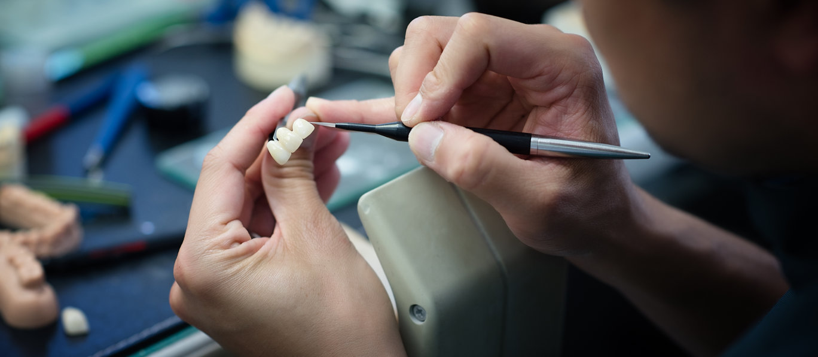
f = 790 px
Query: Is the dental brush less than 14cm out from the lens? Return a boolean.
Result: false
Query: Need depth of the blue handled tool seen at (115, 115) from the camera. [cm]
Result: 60.7cm
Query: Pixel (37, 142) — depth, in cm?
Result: 58.1cm
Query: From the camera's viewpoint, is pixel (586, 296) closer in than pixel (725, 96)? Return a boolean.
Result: false
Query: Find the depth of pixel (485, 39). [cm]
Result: 34.4cm
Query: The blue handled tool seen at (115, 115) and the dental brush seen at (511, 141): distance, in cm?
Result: 37.3cm
